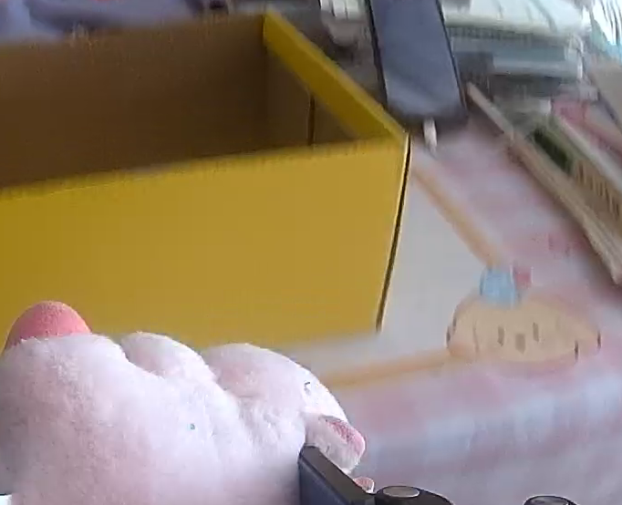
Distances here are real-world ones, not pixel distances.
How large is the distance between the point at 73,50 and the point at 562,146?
0.387m

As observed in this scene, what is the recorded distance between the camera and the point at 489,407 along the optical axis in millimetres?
352

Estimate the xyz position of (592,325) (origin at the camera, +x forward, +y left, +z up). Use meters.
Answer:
(0.412, -0.183, -0.043)

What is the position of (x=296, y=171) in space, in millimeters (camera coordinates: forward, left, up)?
(303, 6, 36)

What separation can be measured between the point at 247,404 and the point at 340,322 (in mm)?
242

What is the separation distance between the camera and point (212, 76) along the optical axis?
0.484 meters

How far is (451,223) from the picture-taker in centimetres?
48.4

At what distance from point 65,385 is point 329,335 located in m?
0.272

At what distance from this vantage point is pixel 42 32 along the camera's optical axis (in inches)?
25.19

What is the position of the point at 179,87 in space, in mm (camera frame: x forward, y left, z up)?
(481, 92, 121)

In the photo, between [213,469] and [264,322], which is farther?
[264,322]

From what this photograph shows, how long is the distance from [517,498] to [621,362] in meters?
0.104

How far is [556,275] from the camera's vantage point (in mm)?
448

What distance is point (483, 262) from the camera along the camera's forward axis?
452 millimetres

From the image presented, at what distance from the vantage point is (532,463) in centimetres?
37.6

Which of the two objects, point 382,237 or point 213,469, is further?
point 382,237

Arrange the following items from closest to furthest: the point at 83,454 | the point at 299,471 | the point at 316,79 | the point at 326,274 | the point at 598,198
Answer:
the point at 83,454 → the point at 299,471 → the point at 326,274 → the point at 316,79 → the point at 598,198

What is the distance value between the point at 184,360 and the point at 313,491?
36 millimetres

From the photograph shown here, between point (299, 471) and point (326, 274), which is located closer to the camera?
point (299, 471)

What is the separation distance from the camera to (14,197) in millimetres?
259

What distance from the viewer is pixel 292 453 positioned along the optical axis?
0.428 ft

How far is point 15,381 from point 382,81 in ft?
1.726

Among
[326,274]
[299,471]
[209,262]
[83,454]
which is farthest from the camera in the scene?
[326,274]
